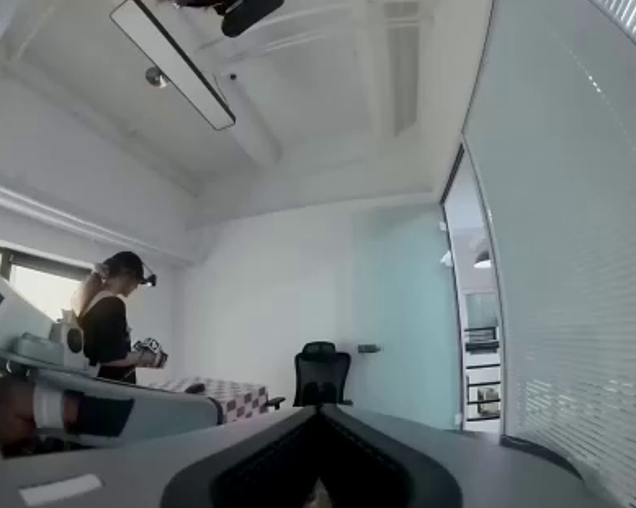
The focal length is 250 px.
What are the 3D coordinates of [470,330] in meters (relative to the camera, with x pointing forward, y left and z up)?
(2.108, -1.503, -0.726)

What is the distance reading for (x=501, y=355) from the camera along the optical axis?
3.350 feet

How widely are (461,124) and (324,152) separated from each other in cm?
172.0

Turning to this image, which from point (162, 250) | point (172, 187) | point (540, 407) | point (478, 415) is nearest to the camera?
point (540, 407)

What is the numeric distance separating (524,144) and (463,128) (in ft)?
2.33

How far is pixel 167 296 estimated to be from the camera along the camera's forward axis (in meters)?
2.78

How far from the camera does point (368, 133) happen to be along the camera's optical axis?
108.81 inches

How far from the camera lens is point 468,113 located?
1.27 metres

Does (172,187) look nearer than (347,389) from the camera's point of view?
No

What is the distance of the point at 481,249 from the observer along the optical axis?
233.6 cm

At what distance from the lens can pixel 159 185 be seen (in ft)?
9.04

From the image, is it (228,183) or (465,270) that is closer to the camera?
(465,270)

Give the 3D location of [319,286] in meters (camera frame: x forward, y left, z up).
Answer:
(2.358, -0.015, -0.314)

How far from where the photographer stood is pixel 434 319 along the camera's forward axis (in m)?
1.98

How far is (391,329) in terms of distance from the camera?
205.7 cm

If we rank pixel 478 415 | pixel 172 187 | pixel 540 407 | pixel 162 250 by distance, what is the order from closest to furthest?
1. pixel 540 407
2. pixel 478 415
3. pixel 162 250
4. pixel 172 187

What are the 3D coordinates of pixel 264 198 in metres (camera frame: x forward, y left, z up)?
(2.864, 0.629, 0.656)

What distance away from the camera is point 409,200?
234.6 cm

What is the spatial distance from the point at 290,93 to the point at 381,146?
1126mm

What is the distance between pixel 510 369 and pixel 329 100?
2.84 m

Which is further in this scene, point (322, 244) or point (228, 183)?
point (228, 183)

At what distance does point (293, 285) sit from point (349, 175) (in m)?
1.32

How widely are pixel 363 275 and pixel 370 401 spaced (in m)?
1.16
